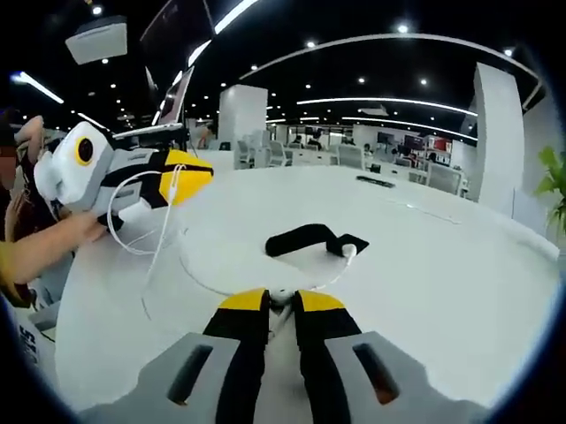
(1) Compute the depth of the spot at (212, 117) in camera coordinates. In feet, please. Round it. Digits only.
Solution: 16
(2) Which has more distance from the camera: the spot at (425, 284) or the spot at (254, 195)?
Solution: spot at (254, 195)
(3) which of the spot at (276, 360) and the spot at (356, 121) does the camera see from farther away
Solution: spot at (356, 121)
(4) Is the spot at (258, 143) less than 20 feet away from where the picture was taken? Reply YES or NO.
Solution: YES
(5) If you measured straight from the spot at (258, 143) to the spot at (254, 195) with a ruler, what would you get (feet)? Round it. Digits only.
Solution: 13
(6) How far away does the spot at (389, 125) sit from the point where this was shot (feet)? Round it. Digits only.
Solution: 14
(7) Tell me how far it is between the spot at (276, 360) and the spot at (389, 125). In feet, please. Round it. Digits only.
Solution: 19
